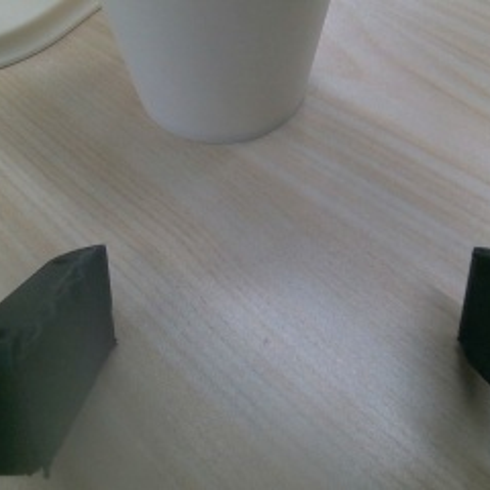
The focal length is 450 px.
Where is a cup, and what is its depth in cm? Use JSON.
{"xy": [219, 56], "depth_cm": 11.0}
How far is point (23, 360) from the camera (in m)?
0.056
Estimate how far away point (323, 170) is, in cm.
13.1
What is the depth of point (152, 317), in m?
0.109
